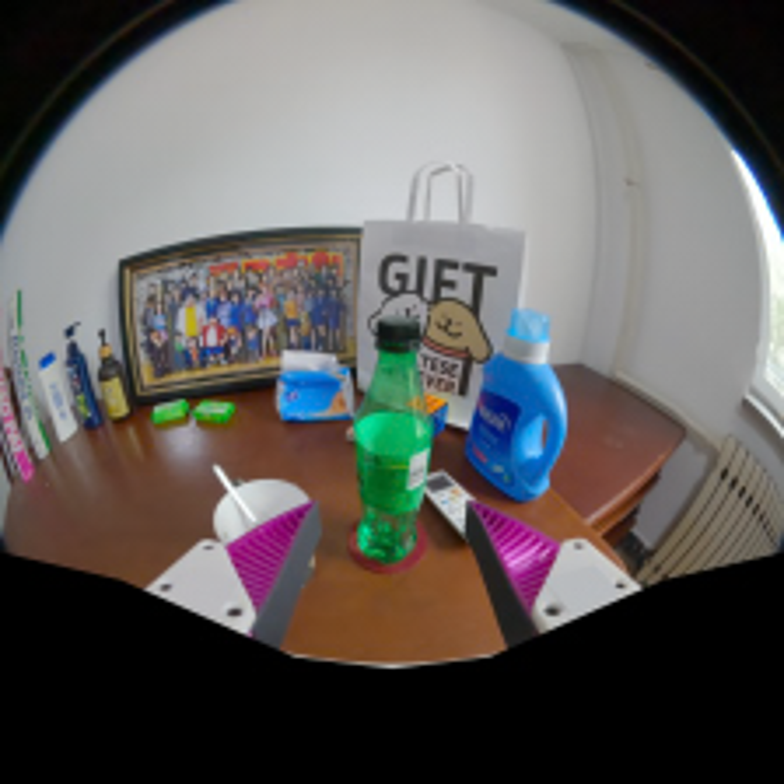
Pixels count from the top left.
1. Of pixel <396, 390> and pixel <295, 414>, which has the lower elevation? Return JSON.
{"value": "pixel <295, 414>"}
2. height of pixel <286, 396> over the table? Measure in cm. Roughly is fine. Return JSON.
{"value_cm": 5}
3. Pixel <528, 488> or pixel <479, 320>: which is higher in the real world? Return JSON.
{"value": "pixel <479, 320>"}
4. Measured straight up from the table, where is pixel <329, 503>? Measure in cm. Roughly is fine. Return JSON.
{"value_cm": 0}
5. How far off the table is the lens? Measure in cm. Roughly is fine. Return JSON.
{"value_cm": 30}
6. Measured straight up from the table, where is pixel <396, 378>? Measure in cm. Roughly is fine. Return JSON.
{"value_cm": 21}
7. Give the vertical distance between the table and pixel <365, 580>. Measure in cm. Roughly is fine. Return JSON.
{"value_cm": 0}
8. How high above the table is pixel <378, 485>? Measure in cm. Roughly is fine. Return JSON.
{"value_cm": 13}
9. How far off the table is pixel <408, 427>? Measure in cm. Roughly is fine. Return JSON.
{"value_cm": 18}
